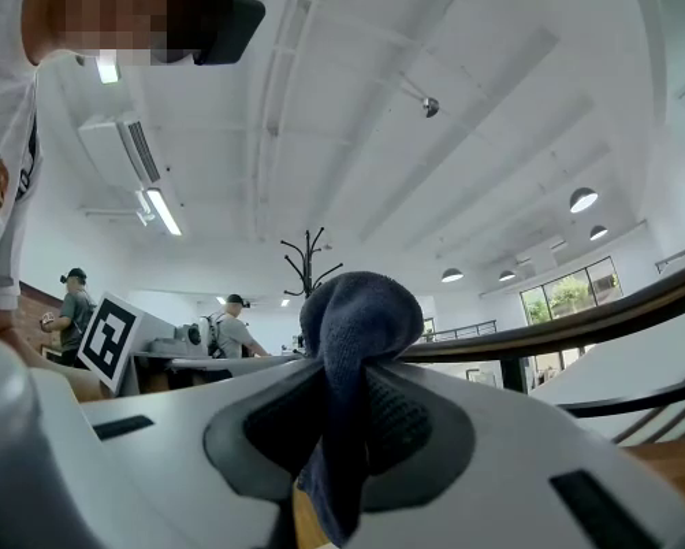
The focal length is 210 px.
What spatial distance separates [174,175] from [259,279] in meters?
3.161

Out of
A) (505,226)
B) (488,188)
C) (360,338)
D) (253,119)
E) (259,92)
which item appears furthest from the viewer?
(505,226)

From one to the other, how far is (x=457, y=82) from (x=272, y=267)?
18.440 ft

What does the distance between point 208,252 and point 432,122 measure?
5.943 metres

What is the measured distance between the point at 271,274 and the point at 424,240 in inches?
174.12

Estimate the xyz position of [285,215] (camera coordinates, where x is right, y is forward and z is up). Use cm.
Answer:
(-135.4, 461.2, 137.1)

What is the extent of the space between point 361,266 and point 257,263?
2890mm

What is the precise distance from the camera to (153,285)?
14.169 ft

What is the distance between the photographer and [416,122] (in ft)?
9.322

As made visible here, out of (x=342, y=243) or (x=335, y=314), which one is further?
(x=342, y=243)

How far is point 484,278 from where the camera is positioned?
643.4cm

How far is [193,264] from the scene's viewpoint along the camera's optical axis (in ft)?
15.643

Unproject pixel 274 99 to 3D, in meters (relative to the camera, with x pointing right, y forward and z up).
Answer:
(-0.937, 2.160, 2.362)

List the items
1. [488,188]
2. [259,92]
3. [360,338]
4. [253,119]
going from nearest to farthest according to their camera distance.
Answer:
[360,338] < [259,92] < [253,119] < [488,188]

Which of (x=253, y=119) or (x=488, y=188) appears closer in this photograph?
(x=253, y=119)

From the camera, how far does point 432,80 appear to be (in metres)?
2.176

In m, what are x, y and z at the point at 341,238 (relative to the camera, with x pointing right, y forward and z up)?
(-0.039, 5.841, 1.017)

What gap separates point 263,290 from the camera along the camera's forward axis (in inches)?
206.48

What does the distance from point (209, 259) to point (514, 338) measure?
6021 mm

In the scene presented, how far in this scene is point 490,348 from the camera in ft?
1.691

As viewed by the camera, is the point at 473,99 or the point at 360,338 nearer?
the point at 360,338

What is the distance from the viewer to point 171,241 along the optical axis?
15.149 feet

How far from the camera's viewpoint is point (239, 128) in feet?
8.348
